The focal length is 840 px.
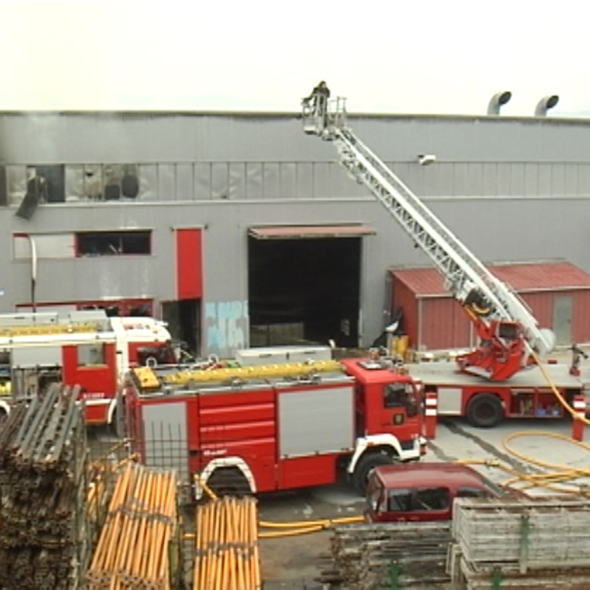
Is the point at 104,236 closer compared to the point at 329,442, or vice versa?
the point at 329,442

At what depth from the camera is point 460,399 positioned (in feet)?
60.8

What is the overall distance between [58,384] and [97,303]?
13.8 m

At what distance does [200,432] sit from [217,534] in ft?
10.8

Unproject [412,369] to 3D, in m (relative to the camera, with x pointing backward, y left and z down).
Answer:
(-19.28, -2.69, 1.69)

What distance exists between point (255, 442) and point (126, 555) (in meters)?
5.05

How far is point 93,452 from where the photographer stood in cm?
1614

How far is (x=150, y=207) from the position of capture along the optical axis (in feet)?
79.5

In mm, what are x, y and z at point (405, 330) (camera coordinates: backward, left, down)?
(-25547, -3341, 1070)

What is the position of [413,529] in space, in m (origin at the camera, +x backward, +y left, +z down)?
(-10.55, -1.49, 2.93)

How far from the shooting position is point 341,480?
49.3 feet

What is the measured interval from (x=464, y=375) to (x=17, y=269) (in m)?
12.6

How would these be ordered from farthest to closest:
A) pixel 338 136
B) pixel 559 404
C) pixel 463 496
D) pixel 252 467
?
pixel 338 136, pixel 559 404, pixel 252 467, pixel 463 496

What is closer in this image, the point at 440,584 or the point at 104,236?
the point at 440,584

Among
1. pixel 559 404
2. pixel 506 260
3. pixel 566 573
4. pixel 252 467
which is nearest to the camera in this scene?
pixel 566 573

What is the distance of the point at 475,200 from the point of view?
2708 cm

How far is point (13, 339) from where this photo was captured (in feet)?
56.1

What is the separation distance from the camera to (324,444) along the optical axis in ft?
45.7

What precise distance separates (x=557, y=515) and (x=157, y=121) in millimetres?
17923

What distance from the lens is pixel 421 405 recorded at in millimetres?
14617

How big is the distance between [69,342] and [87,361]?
0.53 metres

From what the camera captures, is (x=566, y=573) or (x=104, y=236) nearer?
(x=566, y=573)

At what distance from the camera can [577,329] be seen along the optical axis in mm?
26938
